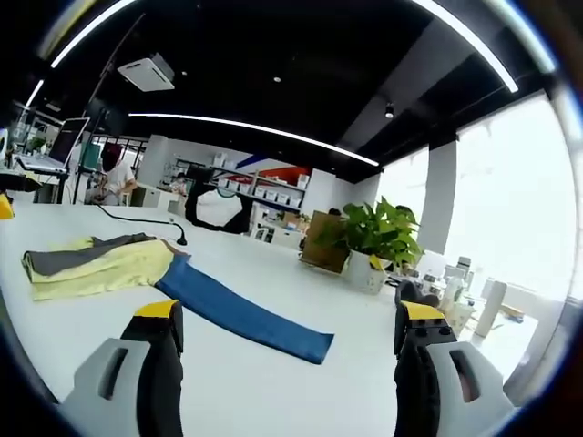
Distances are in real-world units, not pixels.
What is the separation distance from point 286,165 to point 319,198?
52.46 inches

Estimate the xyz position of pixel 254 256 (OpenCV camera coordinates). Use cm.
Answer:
(-13.8, 15.2, 74.0)

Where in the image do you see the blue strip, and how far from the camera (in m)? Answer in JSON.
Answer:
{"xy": [240, 314], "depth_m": 0.289}

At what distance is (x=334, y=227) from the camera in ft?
2.83

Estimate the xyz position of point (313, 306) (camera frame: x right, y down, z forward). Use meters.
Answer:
(0.057, 0.207, 0.413)

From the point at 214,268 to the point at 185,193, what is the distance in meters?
4.22

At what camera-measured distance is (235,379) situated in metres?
0.15

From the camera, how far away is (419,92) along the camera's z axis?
153.7 cm

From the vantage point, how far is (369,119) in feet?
8.51

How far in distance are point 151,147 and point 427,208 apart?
7.68 meters

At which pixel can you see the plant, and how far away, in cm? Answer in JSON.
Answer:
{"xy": [383, 236], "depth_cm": 62.3}

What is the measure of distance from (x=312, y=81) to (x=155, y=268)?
118.44 inches

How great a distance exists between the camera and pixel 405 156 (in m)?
3.00

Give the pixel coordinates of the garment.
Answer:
(100,263)

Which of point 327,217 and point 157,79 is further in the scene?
point 157,79

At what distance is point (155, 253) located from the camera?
0.38 m

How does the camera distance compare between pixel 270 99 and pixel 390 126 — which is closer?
pixel 390 126

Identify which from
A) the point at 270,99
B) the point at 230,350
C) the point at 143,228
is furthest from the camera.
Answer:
the point at 270,99

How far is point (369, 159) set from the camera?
148.55 inches

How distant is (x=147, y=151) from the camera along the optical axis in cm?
504.2
